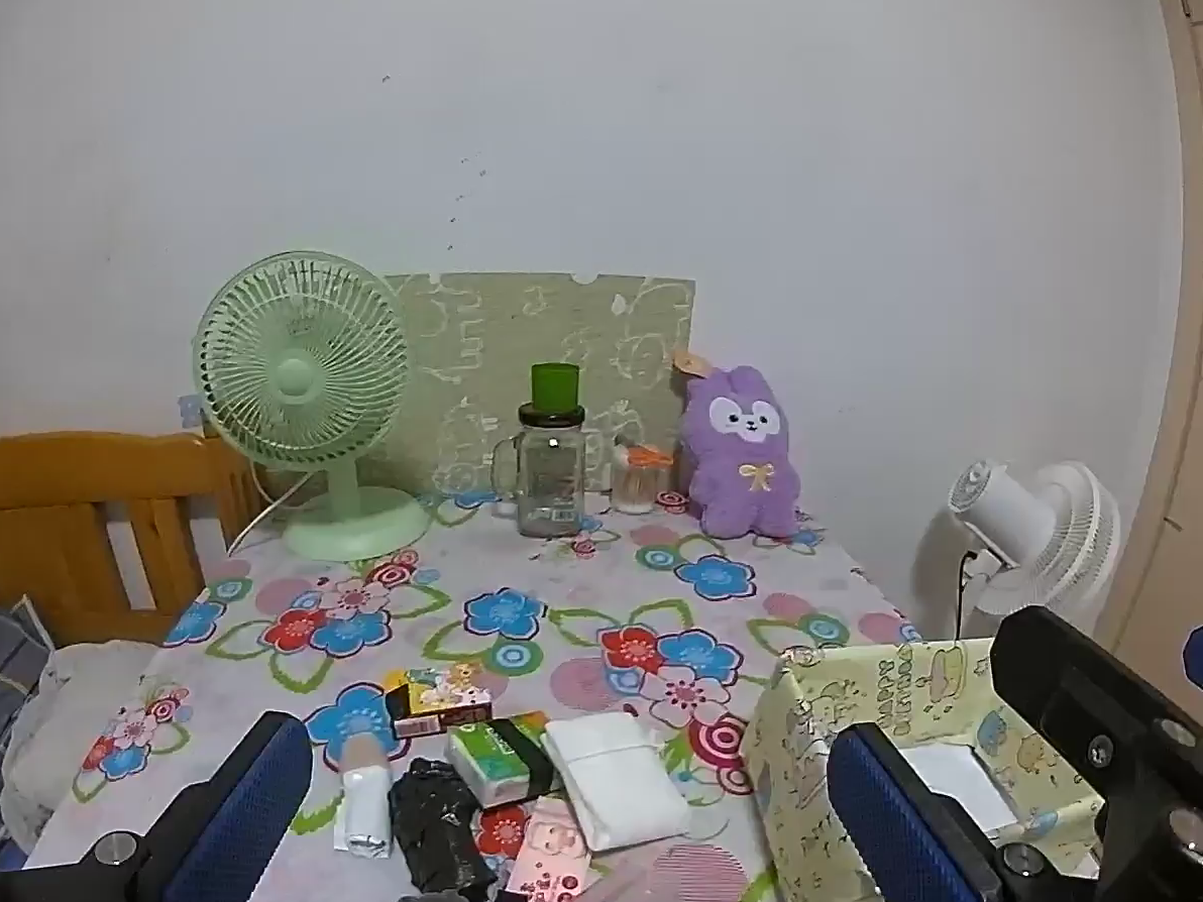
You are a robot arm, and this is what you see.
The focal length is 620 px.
**Scanning the picture left to right like English text, which would you reach first, the purple plush rabbit or the green tissue pack?**
the green tissue pack

**After a pan to centre the white floor fan seen at (1035, 537) that goes twice as far as needed, on which side of centre does the white floor fan seen at (1035, 537) end up, right or left?**
left

**Does moving the green desk fan seen at (304, 401) a short way to the right in the image take it farther from the purple plush rabbit?**
no

**With the photo rotated by one half turn, is the white floor fan seen at (1035, 537) to the left or right of the green tissue pack?**
left

**Suppose the picture is shown in a mirror. Does the green desk fan seen at (304, 401) then appear on the right?**
yes

